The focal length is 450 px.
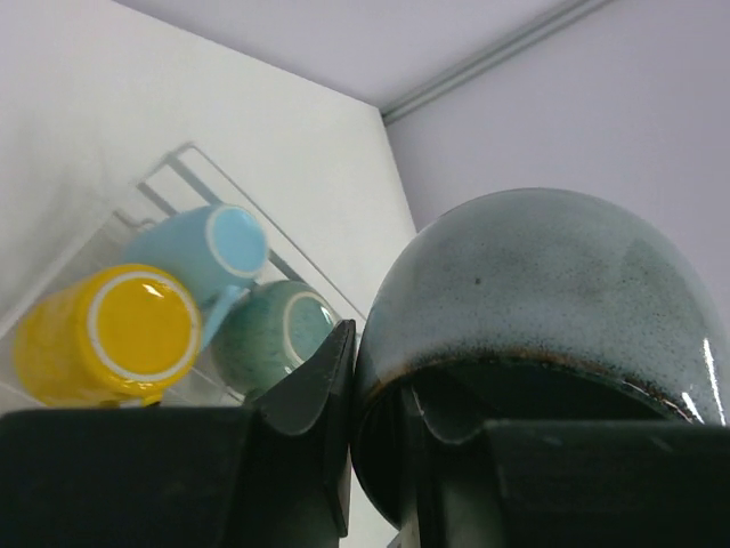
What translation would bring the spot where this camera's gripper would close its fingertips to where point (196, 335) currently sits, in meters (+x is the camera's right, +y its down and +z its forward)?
(-0.118, 0.021, 0.149)

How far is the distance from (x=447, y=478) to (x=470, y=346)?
35 millimetres

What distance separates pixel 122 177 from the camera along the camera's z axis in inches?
16.74

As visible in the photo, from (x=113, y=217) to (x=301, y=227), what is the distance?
0.26m

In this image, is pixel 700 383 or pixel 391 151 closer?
pixel 700 383

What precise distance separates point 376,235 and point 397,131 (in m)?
0.32

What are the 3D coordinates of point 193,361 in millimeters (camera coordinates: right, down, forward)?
(-117, 57, 293)

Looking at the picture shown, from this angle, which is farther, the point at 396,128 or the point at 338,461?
the point at 396,128

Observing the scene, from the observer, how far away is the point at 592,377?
77 mm

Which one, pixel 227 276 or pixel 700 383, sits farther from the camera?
pixel 227 276

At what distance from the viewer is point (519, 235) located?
3.70 inches

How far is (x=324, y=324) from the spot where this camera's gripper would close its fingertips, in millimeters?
264

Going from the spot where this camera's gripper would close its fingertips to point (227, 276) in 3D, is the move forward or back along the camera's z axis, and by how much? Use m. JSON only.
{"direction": "forward", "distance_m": 0.165}

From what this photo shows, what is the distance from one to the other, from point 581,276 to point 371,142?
81.2 centimetres

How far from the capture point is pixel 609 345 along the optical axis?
0.257ft

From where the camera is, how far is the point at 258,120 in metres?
0.61

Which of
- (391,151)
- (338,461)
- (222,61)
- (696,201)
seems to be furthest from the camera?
(391,151)

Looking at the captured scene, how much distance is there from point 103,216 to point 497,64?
2.438 ft

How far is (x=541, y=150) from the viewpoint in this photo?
2.698ft

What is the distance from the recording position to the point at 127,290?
0.27 metres

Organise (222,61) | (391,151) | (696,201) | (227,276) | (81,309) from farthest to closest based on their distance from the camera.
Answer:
(391,151) → (696,201) → (222,61) → (227,276) → (81,309)

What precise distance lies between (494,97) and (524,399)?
84.9 centimetres

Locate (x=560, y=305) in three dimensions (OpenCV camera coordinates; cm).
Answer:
(3.5, 0.6, 8.2)

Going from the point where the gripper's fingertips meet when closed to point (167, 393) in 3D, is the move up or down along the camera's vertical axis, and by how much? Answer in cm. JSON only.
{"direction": "down", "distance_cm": 8.8}

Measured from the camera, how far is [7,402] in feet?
0.98

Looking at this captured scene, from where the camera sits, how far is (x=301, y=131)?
2.236ft

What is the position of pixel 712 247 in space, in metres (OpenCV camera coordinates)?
(0.543, -0.044, 0.700)
